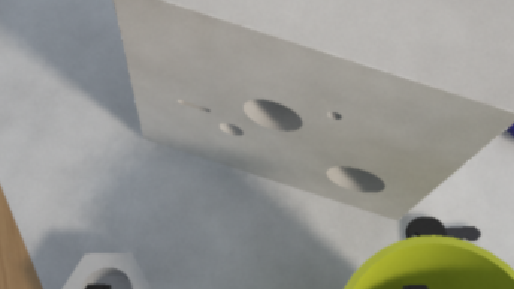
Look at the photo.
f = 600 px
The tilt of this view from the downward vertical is 22°.
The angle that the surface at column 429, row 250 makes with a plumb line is 9°.
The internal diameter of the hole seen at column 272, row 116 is 2.7 cm.
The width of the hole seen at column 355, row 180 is 3.0 cm.
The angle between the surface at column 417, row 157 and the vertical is 0°.
